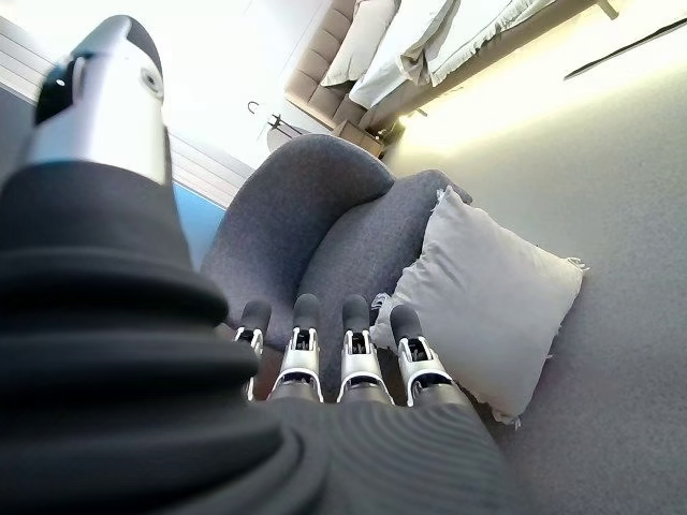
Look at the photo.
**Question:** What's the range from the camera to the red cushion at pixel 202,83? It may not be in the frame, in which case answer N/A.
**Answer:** N/A

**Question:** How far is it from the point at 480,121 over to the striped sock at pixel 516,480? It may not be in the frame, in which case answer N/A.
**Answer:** N/A

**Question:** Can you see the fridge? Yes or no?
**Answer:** No.

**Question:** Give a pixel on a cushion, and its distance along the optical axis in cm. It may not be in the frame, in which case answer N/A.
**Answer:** 488,295, 67.3 centimetres

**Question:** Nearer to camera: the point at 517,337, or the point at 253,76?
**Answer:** The point at 517,337.

